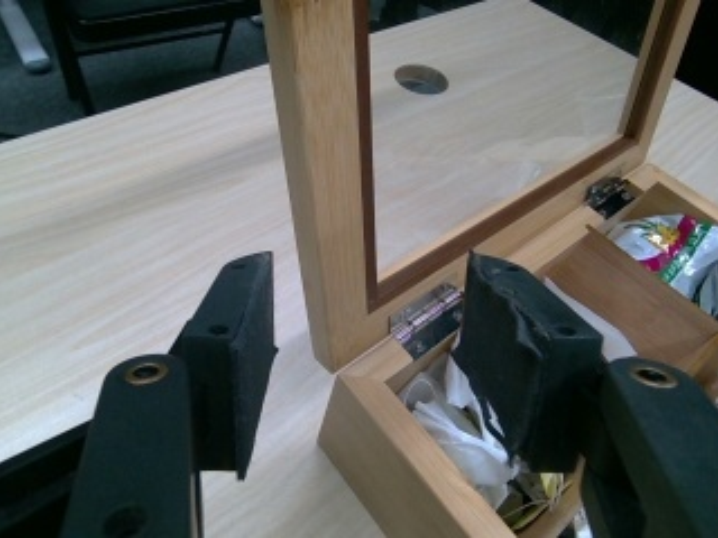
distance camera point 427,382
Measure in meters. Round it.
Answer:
About 0.19 meters.
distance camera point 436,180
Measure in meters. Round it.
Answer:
About 0.18 meters.
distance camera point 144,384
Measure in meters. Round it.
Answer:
About 0.07 meters.
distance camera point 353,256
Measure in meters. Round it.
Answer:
About 0.15 meters.
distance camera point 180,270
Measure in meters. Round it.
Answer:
About 0.28 meters.
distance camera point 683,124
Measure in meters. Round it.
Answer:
About 0.46 meters.
